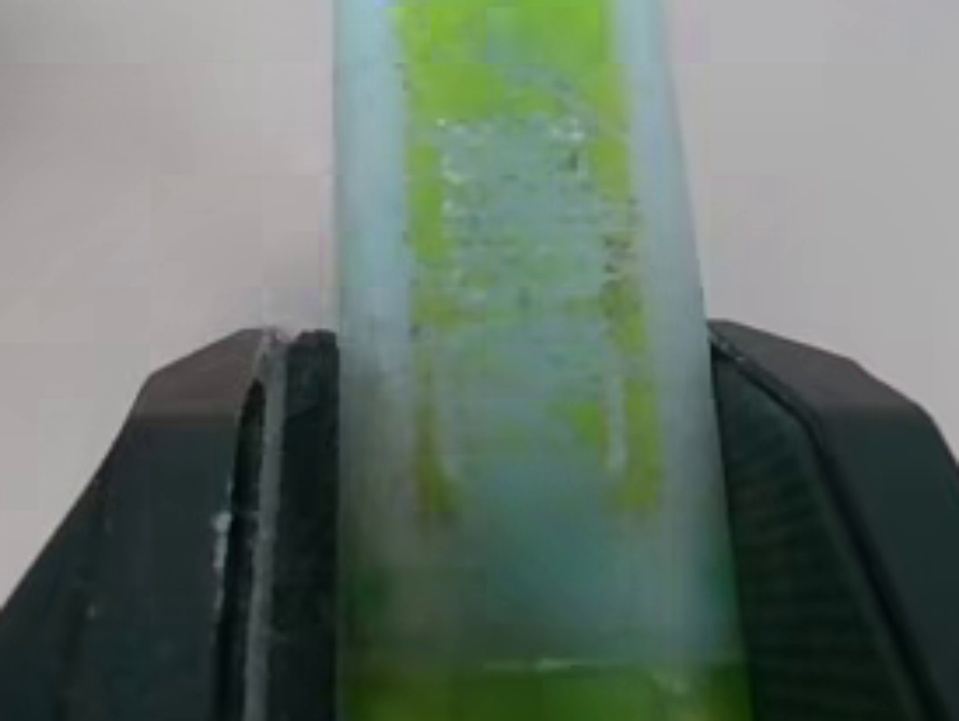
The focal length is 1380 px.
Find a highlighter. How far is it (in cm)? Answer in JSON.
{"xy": [488, 197], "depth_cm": 9.1}
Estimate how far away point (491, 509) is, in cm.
8.1
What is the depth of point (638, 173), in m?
0.091
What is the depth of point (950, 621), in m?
0.063
